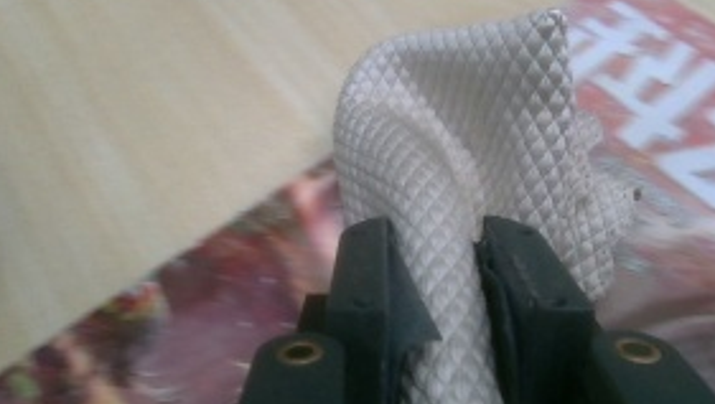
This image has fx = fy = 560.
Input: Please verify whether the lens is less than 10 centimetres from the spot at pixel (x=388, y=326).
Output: yes
